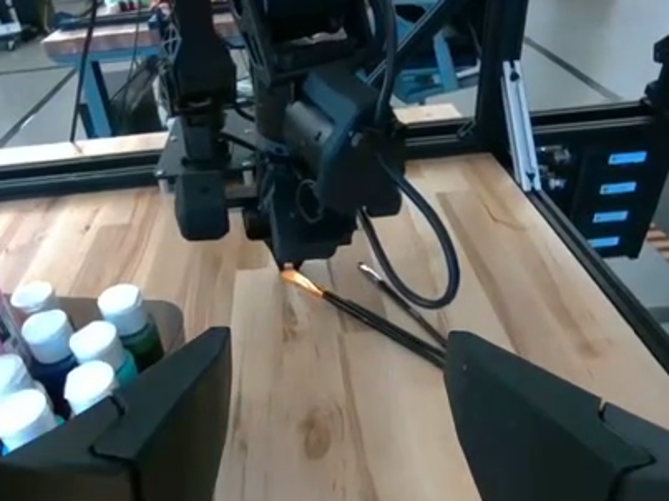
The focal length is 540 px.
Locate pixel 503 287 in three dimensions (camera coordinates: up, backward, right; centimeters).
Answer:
(-3.3, -47.9, 14.6)

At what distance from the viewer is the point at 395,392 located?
1.267 feet

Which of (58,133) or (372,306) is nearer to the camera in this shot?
(372,306)

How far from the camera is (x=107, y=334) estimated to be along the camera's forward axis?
29.8cm

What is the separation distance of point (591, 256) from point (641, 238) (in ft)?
1.070

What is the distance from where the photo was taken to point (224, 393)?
95 millimetres

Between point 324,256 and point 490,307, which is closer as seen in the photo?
point 324,256

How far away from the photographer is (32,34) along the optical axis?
16.851 feet

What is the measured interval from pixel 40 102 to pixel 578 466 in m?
4.175

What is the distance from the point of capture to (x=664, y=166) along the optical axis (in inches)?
28.39

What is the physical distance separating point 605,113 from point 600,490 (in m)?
0.766

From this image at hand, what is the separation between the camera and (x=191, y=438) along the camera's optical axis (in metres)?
0.075

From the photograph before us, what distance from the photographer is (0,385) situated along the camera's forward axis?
26.9 cm

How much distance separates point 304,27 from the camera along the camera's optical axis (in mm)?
333

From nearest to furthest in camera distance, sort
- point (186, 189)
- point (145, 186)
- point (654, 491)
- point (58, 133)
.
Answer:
point (654, 491) → point (186, 189) → point (145, 186) → point (58, 133)

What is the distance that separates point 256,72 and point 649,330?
35.0 centimetres

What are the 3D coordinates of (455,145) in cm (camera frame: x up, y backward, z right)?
(13.2, -69.7, 15.1)

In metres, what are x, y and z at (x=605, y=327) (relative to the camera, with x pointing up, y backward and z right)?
(-0.061, -0.434, 0.210)

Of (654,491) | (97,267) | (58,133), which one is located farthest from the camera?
(58,133)

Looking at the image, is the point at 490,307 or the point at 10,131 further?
the point at 10,131

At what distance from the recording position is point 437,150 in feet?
2.296

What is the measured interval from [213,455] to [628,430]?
6.1cm

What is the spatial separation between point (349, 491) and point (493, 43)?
0.514 meters
